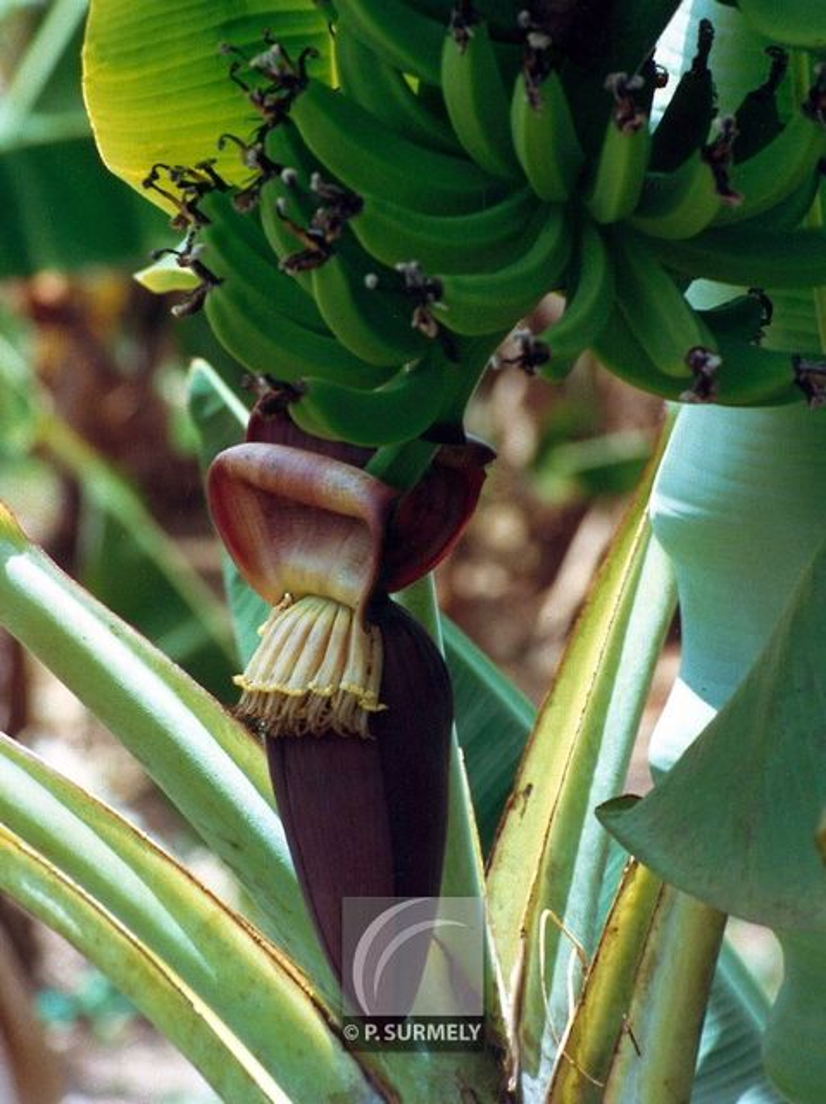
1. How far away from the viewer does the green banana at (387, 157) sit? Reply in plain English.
Judging by eye, the green banana at (387, 157) is 1.25 meters from the camera.
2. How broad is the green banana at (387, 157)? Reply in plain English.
The green banana at (387, 157) has a width of 0.03 meters.
